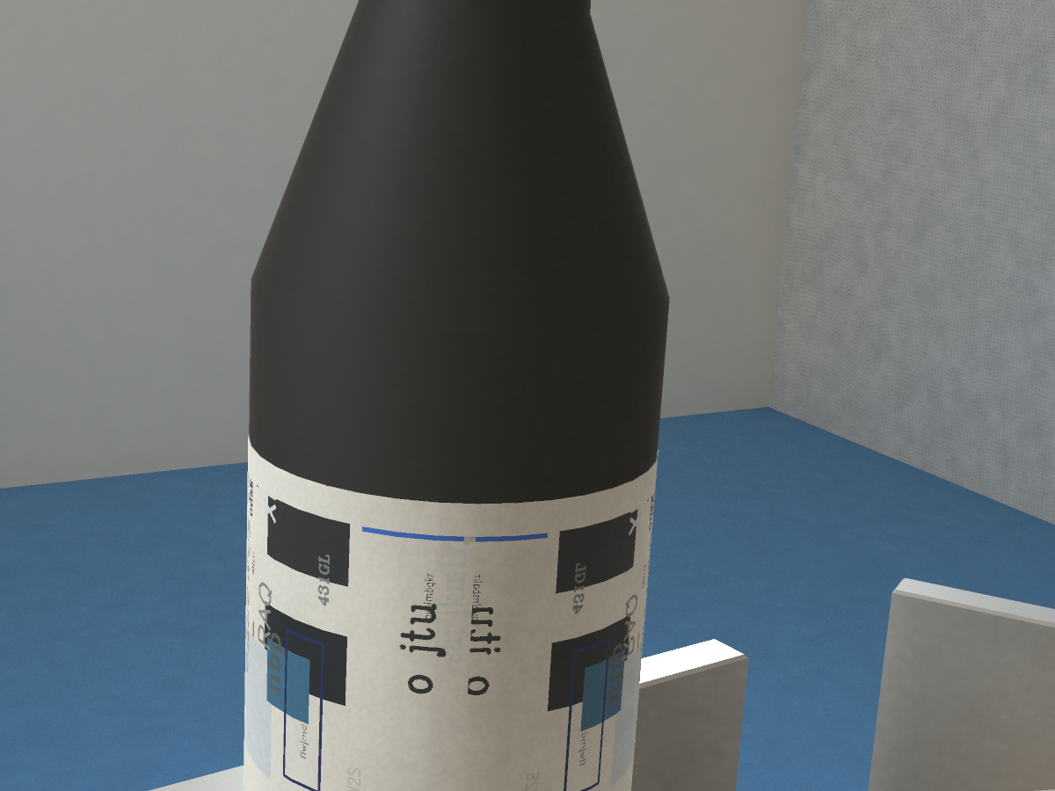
<question>Is it pixel (680, 758) or pixel (40, 501) that's closer to the camera?</question>
<answer>Pixel (680, 758)</answer>
<question>Estimate the distance from the camera to pixel (669, 264). A rough figure will do. Spell it out.</question>
<answer>Four hundred forty-three centimetres</answer>
<question>If I drew a straight line from pixel (40, 501) to pixel (454, 154), how long would it be? A rough figure will do. Spell it out.</question>
<answer>Three hundred fifty-six centimetres</answer>
<question>Which is farther away in this picture, pixel (454, 154) or pixel (1043, 241)?</question>
<answer>Pixel (1043, 241)</answer>
<question>Pixel (259, 226) closer than 500 centimetres to the lens?</question>
<answer>Yes</answer>
<question>Measure pixel (259, 226) to pixel (1043, 241), straight line. A rough figure will do. Spell it out.</question>
<answer>One hundred eighty-one centimetres</answer>
<question>Give the depth of pixel (932, 625) relative to the camera. A rough figure will do. Spell it out.</question>
<answer>Fifty-one centimetres</answer>
